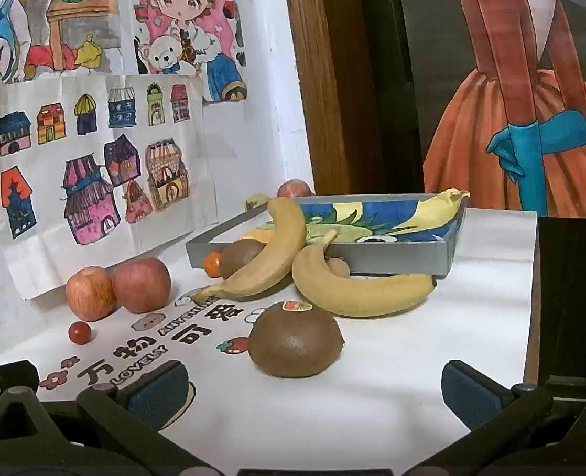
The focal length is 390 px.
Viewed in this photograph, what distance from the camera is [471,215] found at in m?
0.572

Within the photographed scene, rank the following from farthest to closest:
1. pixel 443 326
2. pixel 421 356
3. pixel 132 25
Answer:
pixel 132 25 > pixel 443 326 > pixel 421 356

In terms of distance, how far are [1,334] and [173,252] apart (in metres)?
0.287

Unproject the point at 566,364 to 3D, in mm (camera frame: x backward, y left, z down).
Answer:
(-827, -737, 328)

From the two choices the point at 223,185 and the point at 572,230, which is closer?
the point at 223,185

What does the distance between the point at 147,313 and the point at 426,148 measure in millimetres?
717

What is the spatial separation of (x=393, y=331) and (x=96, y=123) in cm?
43.4

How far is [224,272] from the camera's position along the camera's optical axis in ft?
1.468

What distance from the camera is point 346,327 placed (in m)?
0.321

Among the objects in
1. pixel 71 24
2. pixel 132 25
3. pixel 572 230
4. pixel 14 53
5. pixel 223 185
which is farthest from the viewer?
pixel 572 230

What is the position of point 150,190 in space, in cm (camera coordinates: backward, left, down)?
(-53.0, 20.2, -6.9)

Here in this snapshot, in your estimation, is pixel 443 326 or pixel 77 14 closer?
pixel 443 326

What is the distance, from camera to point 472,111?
2.562ft

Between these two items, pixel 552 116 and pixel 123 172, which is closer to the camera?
pixel 123 172

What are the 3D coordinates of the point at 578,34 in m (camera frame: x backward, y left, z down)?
(-0.592, -0.600, -0.458)

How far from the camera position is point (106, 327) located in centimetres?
38.9

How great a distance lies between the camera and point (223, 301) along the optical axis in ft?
1.354

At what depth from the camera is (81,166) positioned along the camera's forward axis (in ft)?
1.454

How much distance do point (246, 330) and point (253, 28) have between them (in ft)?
2.062

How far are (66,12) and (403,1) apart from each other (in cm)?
70.8

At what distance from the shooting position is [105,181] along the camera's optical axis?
0.471 meters

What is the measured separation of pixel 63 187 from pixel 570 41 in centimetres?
96.2

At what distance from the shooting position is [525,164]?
2.474 feet
